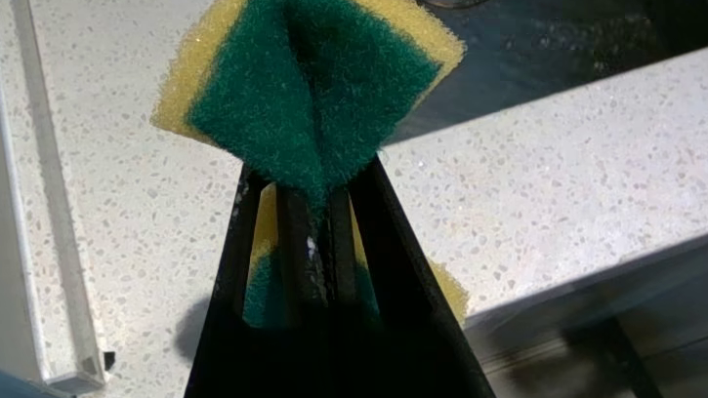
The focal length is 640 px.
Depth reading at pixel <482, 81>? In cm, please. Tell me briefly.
The camera is 64.8 cm from pixel <482, 81>.
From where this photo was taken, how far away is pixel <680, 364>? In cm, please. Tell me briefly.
It's roughly 97.4 cm from the lens.
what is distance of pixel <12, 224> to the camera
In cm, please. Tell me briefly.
The depth is 26.3 cm.
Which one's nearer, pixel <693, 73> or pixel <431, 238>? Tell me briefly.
Pixel <431, 238> is in front.
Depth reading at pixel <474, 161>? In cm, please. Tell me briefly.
It's about 34.0 cm away.
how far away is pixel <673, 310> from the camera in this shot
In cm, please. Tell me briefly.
Pixel <673, 310> sits about 93.9 cm away.
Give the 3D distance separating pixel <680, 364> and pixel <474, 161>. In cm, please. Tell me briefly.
roughly 78.0 cm
